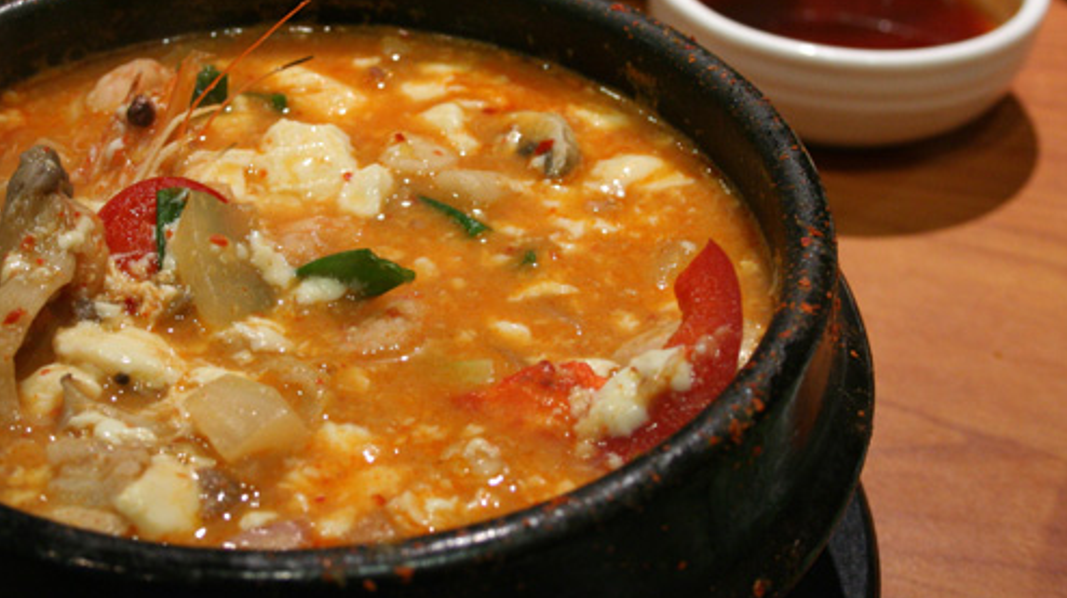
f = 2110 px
<question>Compute the real length of the green onion piece seen at (357, 270). In centimeters, please. Reply in plain English.</question>
<answer>Roughly 1.8 cm.</answer>
<question>Tell me the distance from the camera to the sliced onion seen at (217, 262). In centimeters, please. Reply in plain English.</question>
<answer>The sliced onion seen at (217, 262) sits about 33.0 cm away.</answer>
